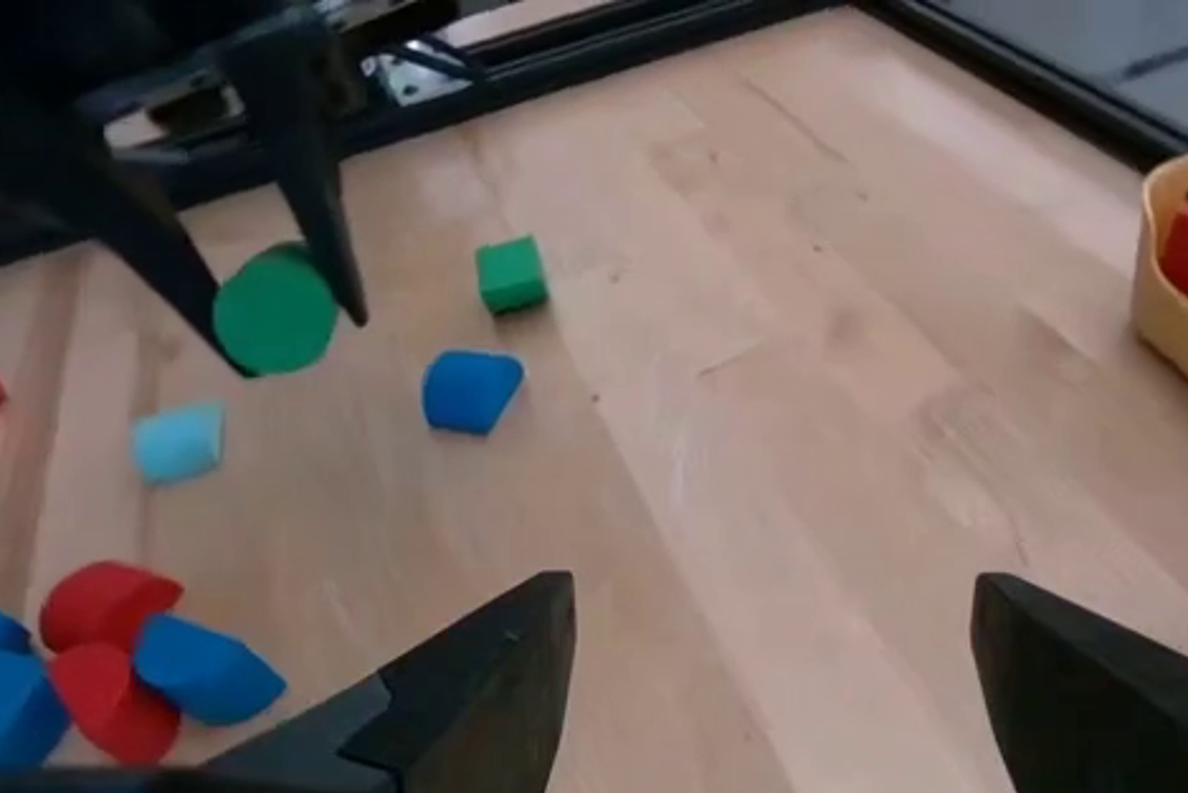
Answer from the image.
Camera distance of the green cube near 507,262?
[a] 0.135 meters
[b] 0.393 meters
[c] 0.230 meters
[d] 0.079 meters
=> b
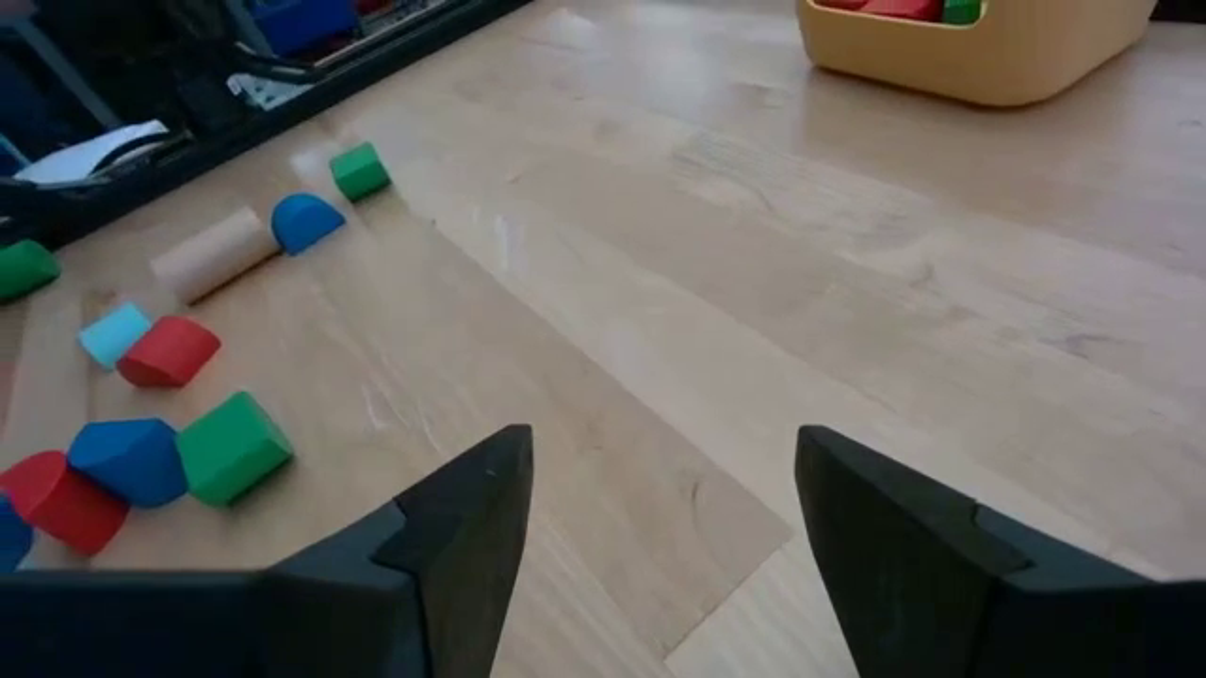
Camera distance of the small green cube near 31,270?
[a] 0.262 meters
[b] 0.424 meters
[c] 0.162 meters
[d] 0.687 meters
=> b
